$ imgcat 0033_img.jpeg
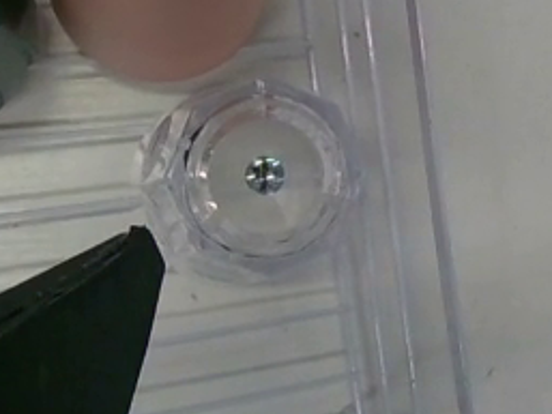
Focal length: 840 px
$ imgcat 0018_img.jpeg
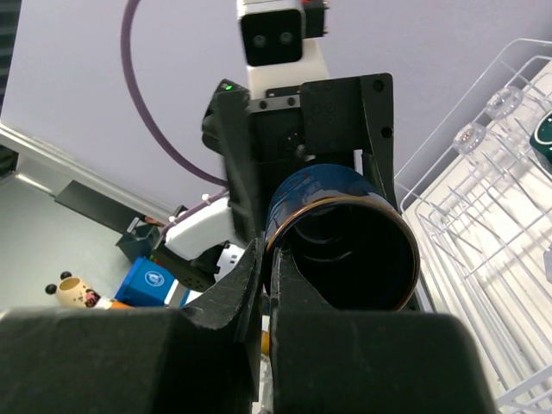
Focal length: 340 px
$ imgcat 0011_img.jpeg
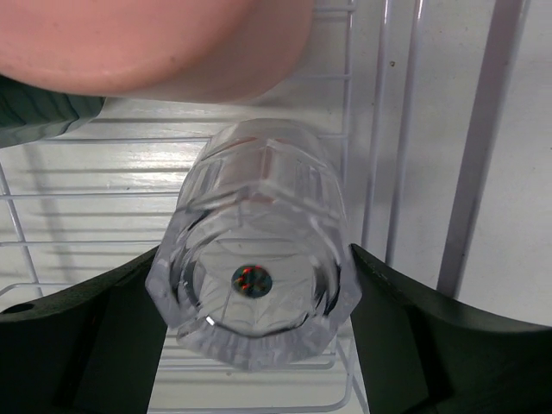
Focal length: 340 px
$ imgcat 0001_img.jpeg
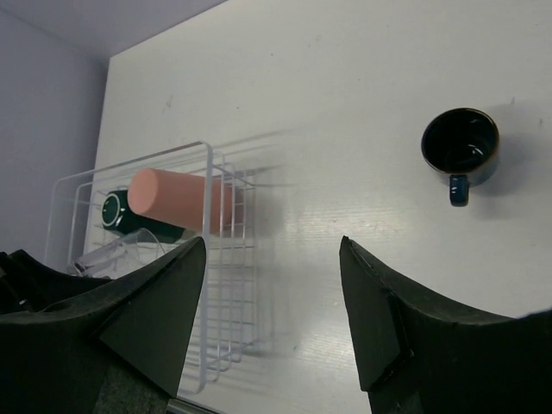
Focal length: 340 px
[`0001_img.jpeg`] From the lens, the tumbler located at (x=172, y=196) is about 43 centimeters away.
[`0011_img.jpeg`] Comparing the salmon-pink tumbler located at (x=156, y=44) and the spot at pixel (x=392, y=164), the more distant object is the spot at pixel (x=392, y=164).
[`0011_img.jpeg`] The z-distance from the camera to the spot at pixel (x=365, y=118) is 19 centimeters.
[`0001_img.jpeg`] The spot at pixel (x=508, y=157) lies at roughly 35 centimeters from the camera.
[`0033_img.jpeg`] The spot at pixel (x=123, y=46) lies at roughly 31 centimeters from the camera.
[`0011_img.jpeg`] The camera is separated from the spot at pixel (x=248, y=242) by 10 centimeters.
